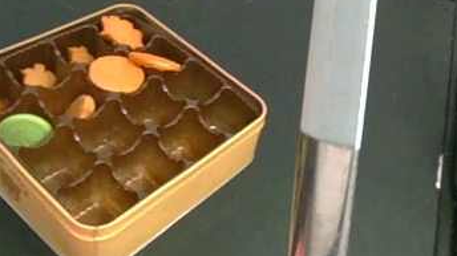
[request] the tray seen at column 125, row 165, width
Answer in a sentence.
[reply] I'd estimate 7.4 inches.
